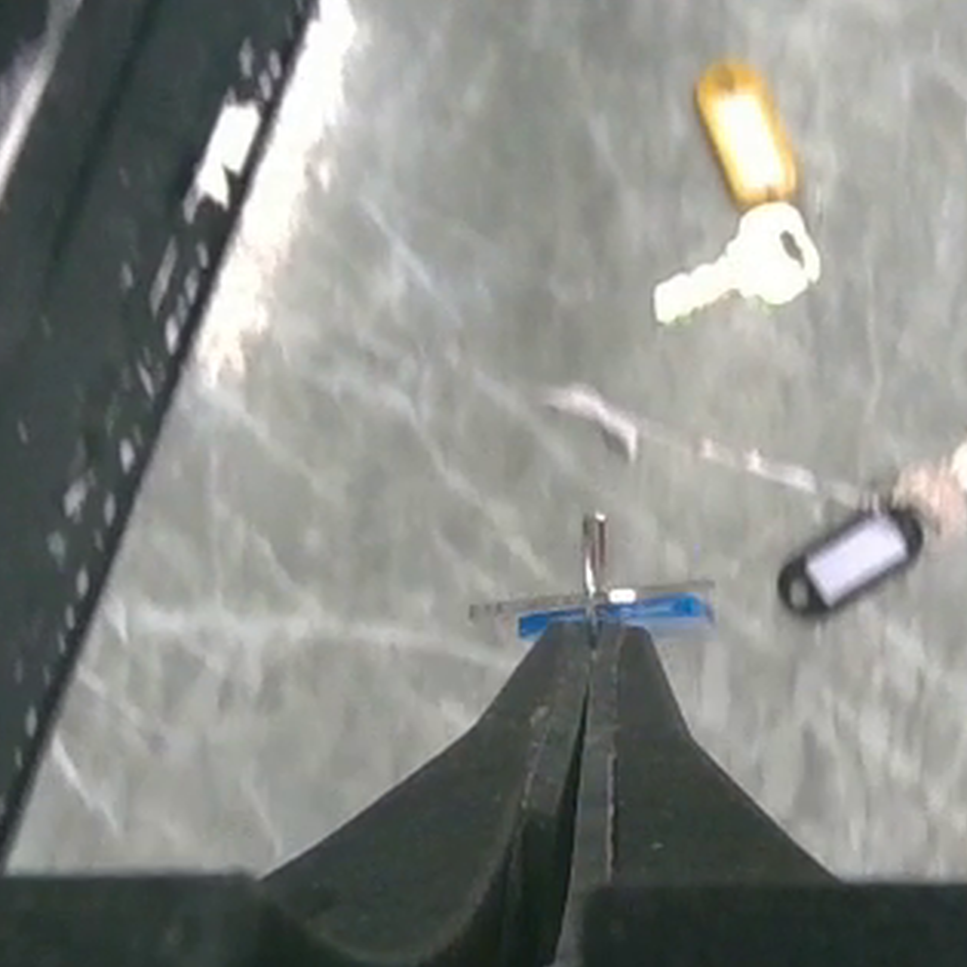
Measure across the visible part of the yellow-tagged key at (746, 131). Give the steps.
True size ≈ 4.8 cm
Endpoints: (720, 61), (773, 202)
Size in the image = sqrt((773 - 720)^2 + (202 - 61)^2) = 151 px
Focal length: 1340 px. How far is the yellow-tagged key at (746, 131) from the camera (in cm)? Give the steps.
Depth = focal length * true size / size in the image = 1340 * 4.8 / 151 = 42.6 cm
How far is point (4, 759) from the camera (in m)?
0.38
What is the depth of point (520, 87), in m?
0.41
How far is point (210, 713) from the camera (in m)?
0.39
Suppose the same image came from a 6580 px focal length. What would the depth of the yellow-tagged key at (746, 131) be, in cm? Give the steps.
Depth = focal length * true size / size in the image = 6580 * 4.8 / 151 = 209.2 cm
